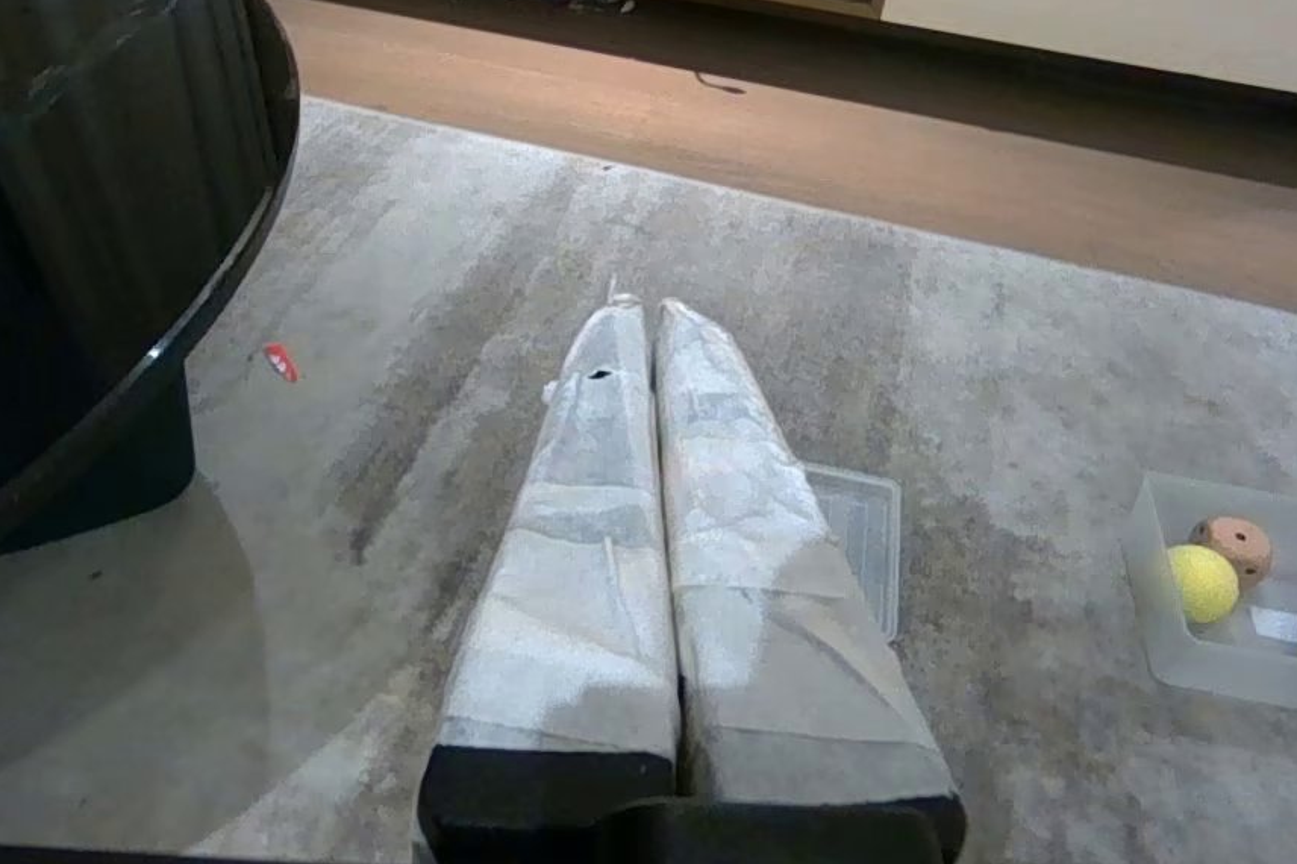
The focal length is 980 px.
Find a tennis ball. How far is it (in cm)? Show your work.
Pixel: (1202, 570)
Opposite edges: (1196, 544), (1218, 618)
Apparent span = sqrt((1218 - 1196)**2 + (618 - 544)**2) = 77 px
Actual span ~ 6.2 cm
Distance = focal length * actual span / apparent span = 980 * 6.2 / 77 = 78.9 cm
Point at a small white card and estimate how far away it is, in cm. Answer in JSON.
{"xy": [1276, 623], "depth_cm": 85.4}
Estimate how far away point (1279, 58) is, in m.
1.300
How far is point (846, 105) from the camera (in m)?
1.489
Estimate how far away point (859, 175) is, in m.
1.355
